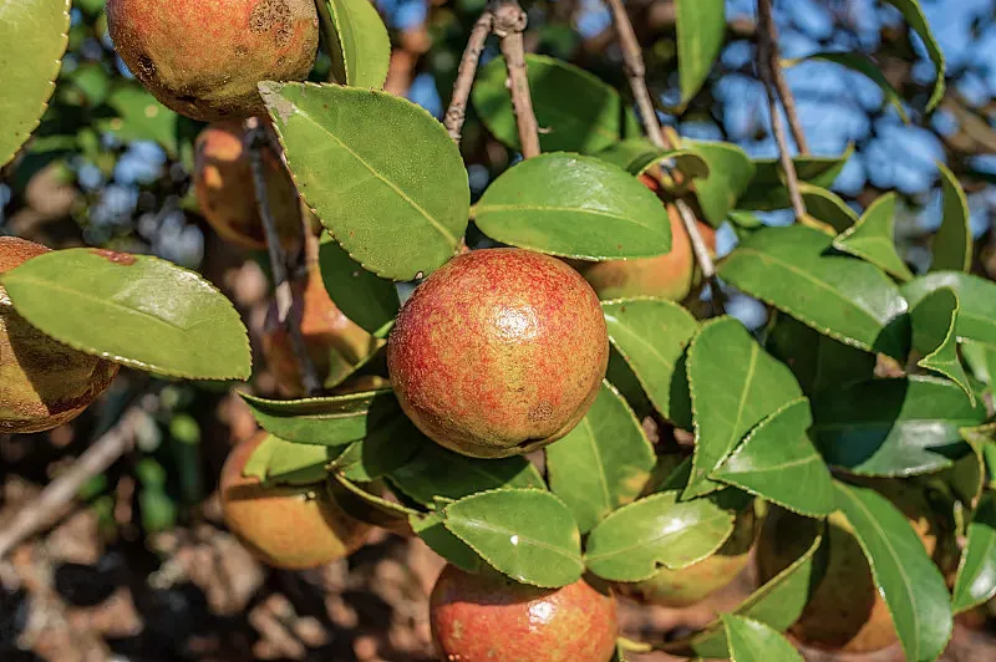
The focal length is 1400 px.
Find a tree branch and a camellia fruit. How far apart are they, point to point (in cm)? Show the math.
Tree branch: pixel (280, 259), depth ≈ 37.8 cm
Camellia fruit: pixel (499, 351), depth ≈ 29.4 cm
Offset in the image plane ≈ 6.4 cm
Depth offset = 37.8 − 29.4 = 8.4 cm
Straight-line distance = √(offset in the image plane² + depth offset²) = √(6.4² + 8.4²) = 10.6 cm
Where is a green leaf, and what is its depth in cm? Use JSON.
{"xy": [374, 174], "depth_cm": 29.8}
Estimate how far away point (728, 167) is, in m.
0.410
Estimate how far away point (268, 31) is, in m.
0.297
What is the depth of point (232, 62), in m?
0.299
